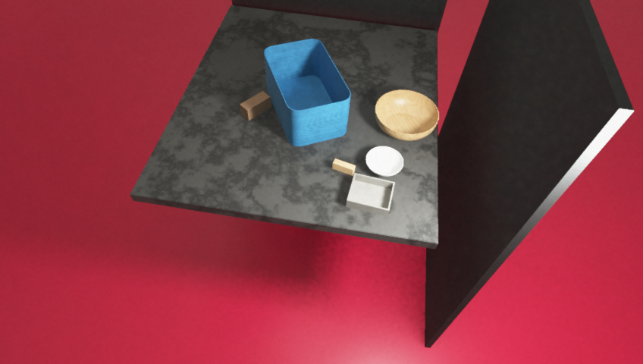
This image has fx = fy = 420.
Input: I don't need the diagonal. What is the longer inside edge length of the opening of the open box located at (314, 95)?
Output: 26.3 centimetres.
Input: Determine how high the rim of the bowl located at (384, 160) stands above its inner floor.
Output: 2.9 centimetres.
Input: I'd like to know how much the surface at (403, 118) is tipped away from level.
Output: 0°.
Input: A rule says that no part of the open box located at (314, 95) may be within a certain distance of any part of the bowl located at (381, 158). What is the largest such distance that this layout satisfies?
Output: 10.2 centimetres.
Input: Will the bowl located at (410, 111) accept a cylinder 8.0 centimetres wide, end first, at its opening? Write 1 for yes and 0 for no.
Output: 1
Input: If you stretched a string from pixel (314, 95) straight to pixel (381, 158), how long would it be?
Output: 29.5 centimetres.
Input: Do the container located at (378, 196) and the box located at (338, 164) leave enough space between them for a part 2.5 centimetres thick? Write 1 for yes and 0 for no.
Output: 0
